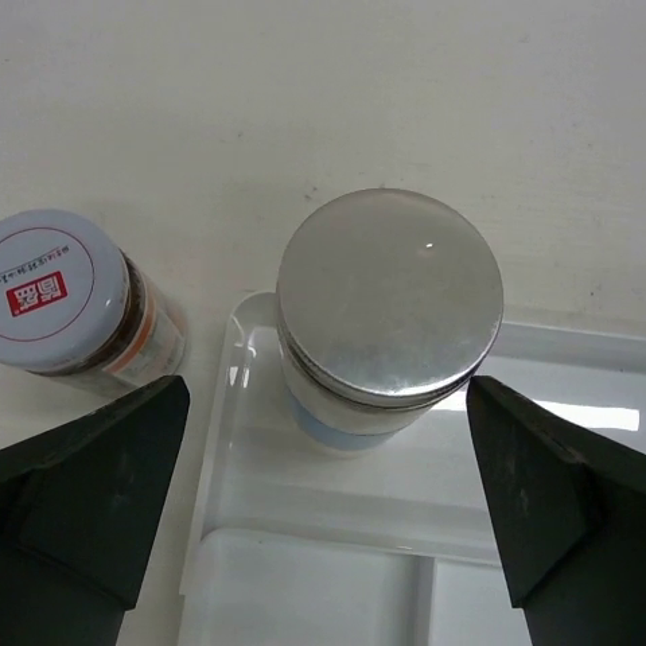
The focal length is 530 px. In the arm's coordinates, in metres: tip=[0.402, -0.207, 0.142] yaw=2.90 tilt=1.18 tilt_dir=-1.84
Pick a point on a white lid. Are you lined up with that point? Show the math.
White lid: pixel (38, 288)
Where the gripper would land if lowered vertically: (324, 389)
Error right in the image ~ -0.103 m
Error up in the image ~ 0.044 m
Image right, in the arm's axes = (cos(yaw), sin(yaw)) = (cos(2.90), sin(2.90)) = (-0.971, 0.239)
Image up, in the arm's axes = (-sin(yaw), cos(yaw)) = (-0.239, -0.971)
Move = error right * image right + error up * image up = -0.103 * (-0.971, 0.239) + 0.044 * (-0.239, -0.971) = (0.089, -0.067) m
New position = tip + move = (0.402, -0.207) + (0.089, -0.067) = (0.491, -0.274) m
Distance to move = sqrt(0.089**2 + (-0.067)**2) = 0.111 m
Lined up (within 0.02 m)? 0.111 >= 0.02, so no
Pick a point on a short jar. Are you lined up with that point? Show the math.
Short jar: pixel (392, 292)
Where the gripper would land if lowered vertically: (324, 389)
Error right in the image ~ 0.017 m
Error up in the image ~ 0.020 m
Image right, in the arm's axes = (cos(yaw), sin(yaw)) = (cos(2.90), sin(2.90)) = (-0.971, 0.239)
Image up, in the arm's axes = (-sin(yaw), cos(yaw)) = (-0.239, -0.971)
Move = error right * image right + error up * image up = 0.017 * (-0.971, 0.239) + 0.020 * (-0.239, -0.971) = (-0.021, -0.015) m
New position = tip + move = (0.402, -0.207) + (-0.021, -0.015) = (0.381, -0.222) m
Distance to move = sqrt((-0.021)**2 + (-0.015)**2) = 0.026 m
Lined up (within 0.02 m)? 0.026 >= 0.02, so no
